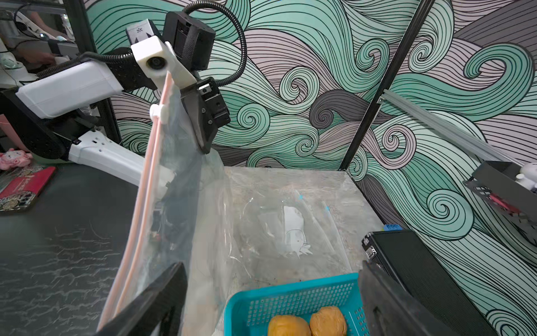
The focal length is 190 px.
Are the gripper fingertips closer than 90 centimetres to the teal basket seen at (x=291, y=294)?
yes
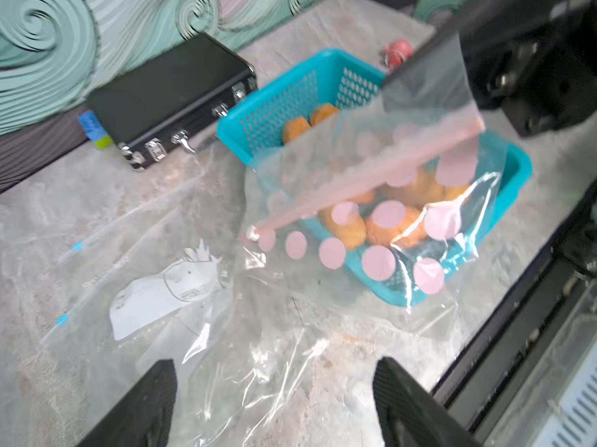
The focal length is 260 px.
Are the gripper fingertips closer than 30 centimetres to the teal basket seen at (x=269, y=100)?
no
